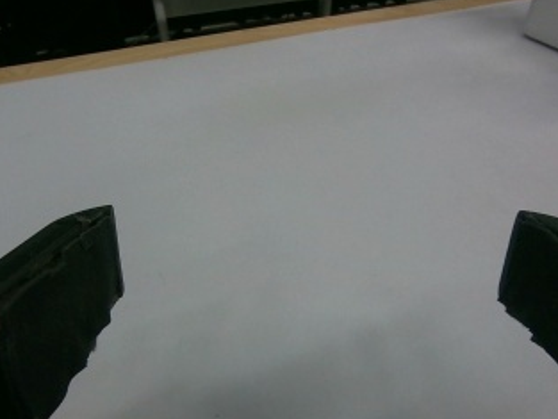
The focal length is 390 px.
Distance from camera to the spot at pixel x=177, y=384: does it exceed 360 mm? Nope.
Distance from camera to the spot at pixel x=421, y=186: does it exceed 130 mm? Yep.
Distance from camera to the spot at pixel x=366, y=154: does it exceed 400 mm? Nope.
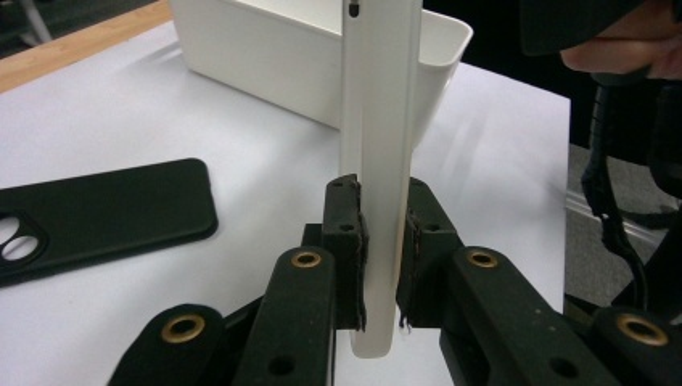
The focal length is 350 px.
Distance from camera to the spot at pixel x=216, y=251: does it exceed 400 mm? Nope.
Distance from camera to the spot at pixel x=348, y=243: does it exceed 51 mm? Yep.
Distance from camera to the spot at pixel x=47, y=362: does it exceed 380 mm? Nope.
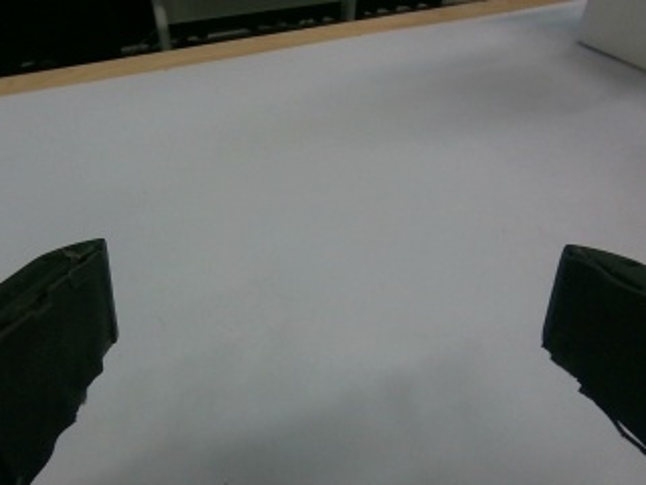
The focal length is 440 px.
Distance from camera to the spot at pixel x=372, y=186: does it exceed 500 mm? Nope.
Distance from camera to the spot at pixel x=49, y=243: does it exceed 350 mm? Nope.
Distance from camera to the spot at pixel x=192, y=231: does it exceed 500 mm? Nope.
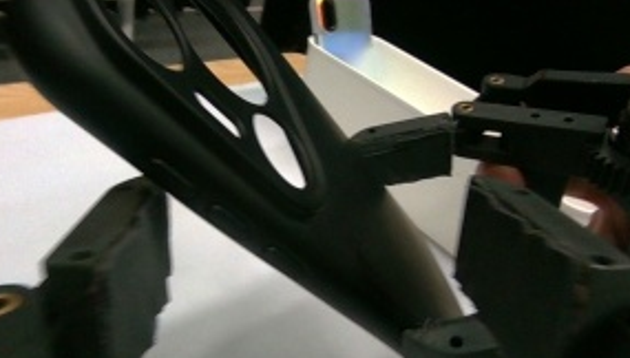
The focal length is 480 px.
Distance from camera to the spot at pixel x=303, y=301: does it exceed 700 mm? Nope.
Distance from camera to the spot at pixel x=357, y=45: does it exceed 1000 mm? Nope.
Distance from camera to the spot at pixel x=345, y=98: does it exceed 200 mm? Yep.
